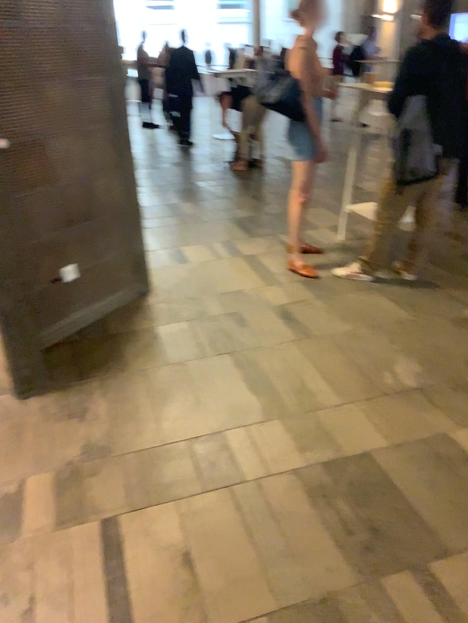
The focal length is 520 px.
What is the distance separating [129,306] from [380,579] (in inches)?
89.1

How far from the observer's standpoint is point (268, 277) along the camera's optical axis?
3.70 m

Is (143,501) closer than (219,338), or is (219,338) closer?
(143,501)

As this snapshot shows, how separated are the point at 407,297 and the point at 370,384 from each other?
1.07 metres

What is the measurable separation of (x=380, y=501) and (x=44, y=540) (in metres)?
1.15

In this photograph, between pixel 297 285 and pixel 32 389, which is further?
pixel 297 285

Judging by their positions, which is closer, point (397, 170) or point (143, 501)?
point (143, 501)

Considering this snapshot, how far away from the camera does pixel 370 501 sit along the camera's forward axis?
5.99ft

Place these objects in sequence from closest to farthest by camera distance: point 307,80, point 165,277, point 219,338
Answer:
point 219,338
point 307,80
point 165,277

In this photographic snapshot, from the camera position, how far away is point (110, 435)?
2.20 metres

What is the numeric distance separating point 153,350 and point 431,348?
4.88 feet

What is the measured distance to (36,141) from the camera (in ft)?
8.37

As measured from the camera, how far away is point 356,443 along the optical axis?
6.92 feet

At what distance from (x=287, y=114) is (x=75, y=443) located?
2.58 meters

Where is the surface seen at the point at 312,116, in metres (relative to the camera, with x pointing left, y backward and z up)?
(-0.53, -3.46, 1.25)

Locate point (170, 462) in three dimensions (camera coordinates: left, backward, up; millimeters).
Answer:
(245, -2041, -621)

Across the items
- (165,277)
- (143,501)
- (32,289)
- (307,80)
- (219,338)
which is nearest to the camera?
(143,501)

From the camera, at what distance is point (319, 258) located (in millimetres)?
3930

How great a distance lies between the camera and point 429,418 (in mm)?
2225

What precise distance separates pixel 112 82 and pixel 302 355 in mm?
1834

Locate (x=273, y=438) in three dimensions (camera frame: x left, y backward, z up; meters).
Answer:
(-0.17, -2.16, -0.55)

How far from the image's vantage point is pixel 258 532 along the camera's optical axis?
67.7 inches

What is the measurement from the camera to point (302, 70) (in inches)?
131
